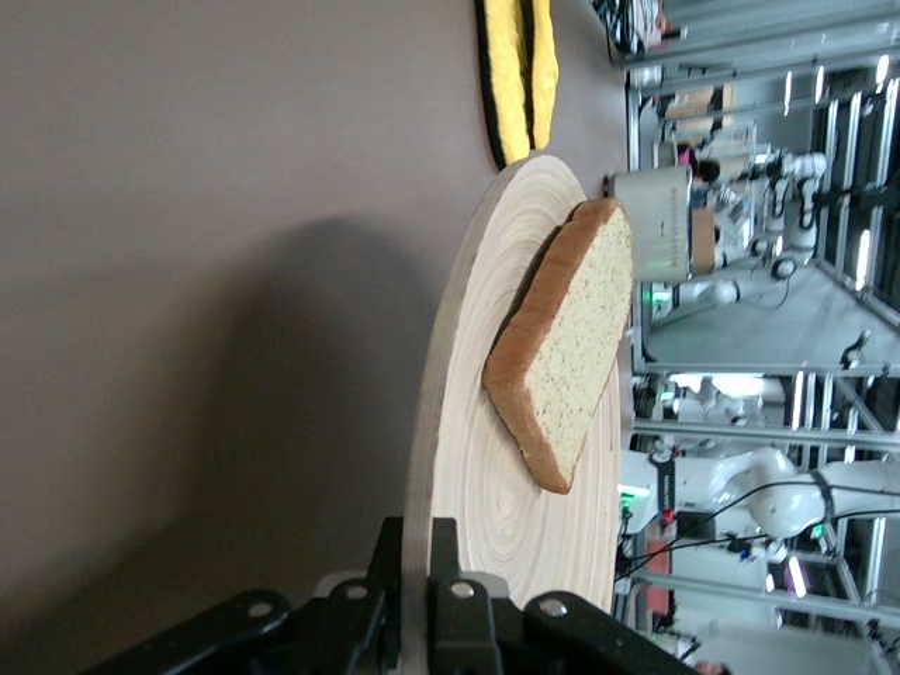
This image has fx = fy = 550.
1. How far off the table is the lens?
Roughly 160 mm.
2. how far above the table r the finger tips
Roughly 87 mm.
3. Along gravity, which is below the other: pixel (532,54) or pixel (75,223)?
Pixel (75,223).
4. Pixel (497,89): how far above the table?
Roughly 15 mm.
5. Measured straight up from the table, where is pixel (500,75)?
Roughly 17 mm.
